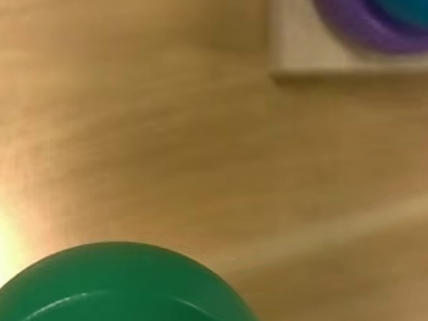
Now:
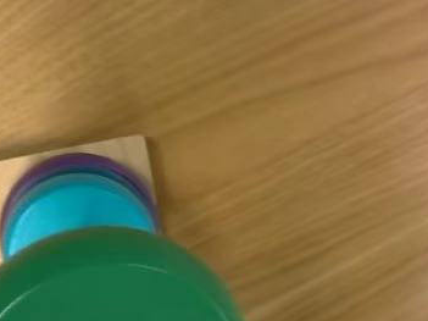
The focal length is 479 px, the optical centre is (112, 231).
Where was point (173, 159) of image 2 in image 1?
out of view
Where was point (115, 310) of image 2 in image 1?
moved
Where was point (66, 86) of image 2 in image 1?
out of view
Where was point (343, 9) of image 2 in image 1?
out of view
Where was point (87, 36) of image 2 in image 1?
out of view
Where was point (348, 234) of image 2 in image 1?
out of view
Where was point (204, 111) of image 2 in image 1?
out of view
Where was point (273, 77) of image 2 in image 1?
out of view
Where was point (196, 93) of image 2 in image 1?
out of view
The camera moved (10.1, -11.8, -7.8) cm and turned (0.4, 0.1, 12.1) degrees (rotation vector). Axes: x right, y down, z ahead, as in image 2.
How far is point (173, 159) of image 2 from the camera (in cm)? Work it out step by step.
Match in image 1: out of view, so can't triangulate
Estimated depth: about 26.4 cm
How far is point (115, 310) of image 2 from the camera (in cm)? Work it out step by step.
Match in image 1: it moved, so can't triangulate
Estimated depth: about 8.3 cm
